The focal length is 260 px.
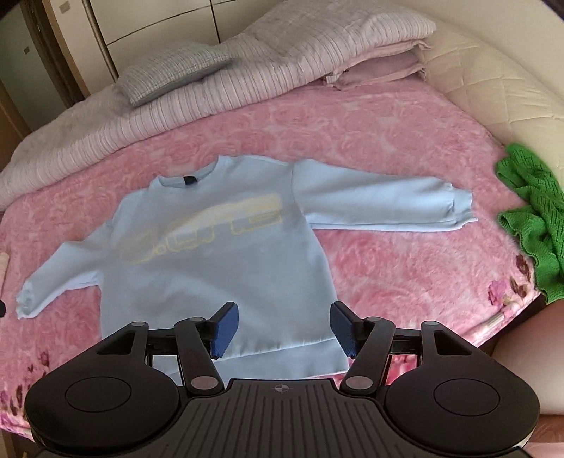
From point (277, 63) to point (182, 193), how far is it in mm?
492

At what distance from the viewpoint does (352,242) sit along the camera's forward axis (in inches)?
18.69

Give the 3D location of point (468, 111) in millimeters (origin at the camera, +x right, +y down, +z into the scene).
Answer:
(655, -474, 660)

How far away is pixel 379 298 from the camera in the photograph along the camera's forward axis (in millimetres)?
413

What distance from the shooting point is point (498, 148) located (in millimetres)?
571

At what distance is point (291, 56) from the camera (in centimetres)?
65.2

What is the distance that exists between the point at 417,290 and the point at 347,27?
0.755 m

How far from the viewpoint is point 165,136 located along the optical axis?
71.4cm

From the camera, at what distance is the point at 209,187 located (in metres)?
0.589

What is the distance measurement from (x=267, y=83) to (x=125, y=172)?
0.497 m

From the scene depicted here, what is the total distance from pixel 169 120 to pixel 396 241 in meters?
0.714

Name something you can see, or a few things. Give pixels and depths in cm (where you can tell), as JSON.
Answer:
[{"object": "green knit garment", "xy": [532, 218]}, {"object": "striped duvet", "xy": [212, 95], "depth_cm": 68.2}, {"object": "pink blanket", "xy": [388, 141], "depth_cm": 60.8}]

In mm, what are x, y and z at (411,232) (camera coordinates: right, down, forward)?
(252, -28, 467)

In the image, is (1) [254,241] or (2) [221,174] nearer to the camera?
(1) [254,241]

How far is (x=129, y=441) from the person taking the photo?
0.113 ft

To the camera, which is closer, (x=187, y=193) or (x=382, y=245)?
(x=382, y=245)

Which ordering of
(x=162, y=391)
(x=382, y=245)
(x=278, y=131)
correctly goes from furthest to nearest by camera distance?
(x=278, y=131) → (x=382, y=245) → (x=162, y=391)

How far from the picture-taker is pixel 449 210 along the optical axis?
18.76 inches
